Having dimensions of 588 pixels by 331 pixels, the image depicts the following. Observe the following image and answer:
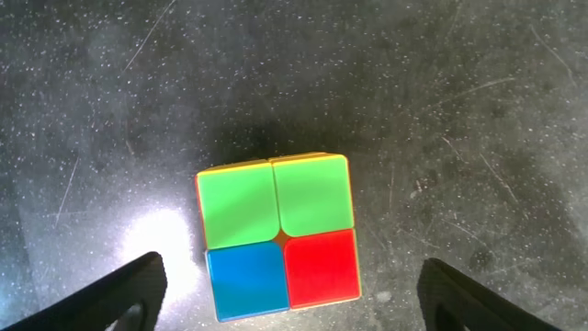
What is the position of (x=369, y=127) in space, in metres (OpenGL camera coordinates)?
(0.037, 0.020, -0.145)

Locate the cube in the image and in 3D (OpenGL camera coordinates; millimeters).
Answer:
(275,233), at (-6, -22, -100)

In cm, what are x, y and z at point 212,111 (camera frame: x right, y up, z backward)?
(-3.7, 2.6, -13.8)

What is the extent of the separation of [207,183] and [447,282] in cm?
7.7

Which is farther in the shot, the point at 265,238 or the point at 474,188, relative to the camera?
the point at 474,188

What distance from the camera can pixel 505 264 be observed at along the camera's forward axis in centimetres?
15.7

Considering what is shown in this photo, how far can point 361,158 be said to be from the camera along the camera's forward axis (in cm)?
14.6

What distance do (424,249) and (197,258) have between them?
11.2 cm

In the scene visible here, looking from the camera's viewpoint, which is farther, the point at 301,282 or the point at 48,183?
the point at 48,183

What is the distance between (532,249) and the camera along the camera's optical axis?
157 mm

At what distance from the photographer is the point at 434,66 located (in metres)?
0.146

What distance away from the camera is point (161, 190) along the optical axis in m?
0.138

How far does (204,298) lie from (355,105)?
0.117 m

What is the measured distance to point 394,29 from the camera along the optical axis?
0.144 meters

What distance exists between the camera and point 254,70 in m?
0.139

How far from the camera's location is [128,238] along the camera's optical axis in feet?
0.453

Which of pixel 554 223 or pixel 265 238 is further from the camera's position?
pixel 554 223

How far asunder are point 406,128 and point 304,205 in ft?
0.251
